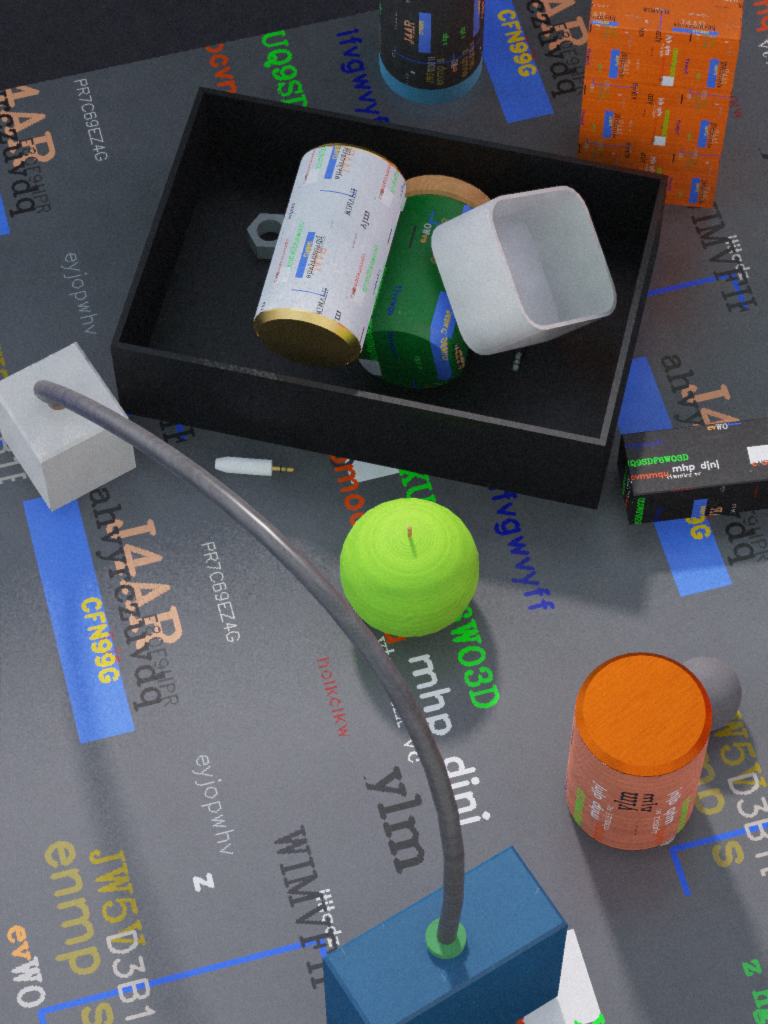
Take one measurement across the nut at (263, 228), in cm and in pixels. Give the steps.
Physical size ≈ 2.8 cm
Endpoints: (256, 256), (268, 214)
Size in the image = √((268 − 256)² + (256 − 214)²) = 44 px
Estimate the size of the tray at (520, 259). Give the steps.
Physical size ≈ 9.2 cm
Endpoints: (498, 197), (548, 340)
Size in the image = √((548 − 498)² + (340 − 197)²) = 151 px
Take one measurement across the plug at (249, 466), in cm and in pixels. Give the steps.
Physical size ≈ 4.7 cm
Endpoints: (215, 463), (293, 470)
Size in the image = √((293 − 215)² + (470 − 463)²) = 78 px
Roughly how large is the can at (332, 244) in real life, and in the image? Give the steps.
Physical size ≈ 13.3 cm
Endpoints: (299, 362), (361, 147)
Size in the image = √((361 − 299)² + (362 − 147)²) = 224 px
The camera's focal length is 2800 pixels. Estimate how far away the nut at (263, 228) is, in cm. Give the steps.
Depth = focal length × physical size ÷ size in the image = 2800 × 2.8 ÷ 44 = 178.2 cm
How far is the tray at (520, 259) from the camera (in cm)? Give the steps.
Depth = focal length × physical size ÷ size in the image = 2800 × 9.2 ÷ 151 = 170.6 cm
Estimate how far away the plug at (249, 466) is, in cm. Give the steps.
Depth = focal length × physical size ÷ size in the image = 2800 × 4.7 ÷ 78 = 168.7 cm
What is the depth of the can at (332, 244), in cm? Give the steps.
Depth = focal length × physical size ÷ size in the image = 2800 × 13.3 ÷ 224 = 166.2 cm
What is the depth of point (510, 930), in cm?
144.5
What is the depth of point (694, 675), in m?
1.522
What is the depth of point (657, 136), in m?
1.748
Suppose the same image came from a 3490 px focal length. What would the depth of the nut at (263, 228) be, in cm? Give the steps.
Depth = focal length × physical size ÷ size in the image = 3490 × 2.8 ÷ 44 = 222.1 cm
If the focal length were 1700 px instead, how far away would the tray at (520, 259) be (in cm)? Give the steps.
Depth = focal length × physical size ÷ size in the image = 1700 × 9.2 ÷ 151 = 103.6 cm
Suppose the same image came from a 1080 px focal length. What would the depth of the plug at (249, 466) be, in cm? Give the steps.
Depth = focal length × physical size ÷ size in the image = 1080 × 4.7 ÷ 78 = 65.1 cm
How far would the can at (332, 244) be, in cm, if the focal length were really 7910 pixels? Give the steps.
Depth = focal length × physical size ÷ size in the image = 7910 × 13.3 ÷ 224 = 469.7 cm
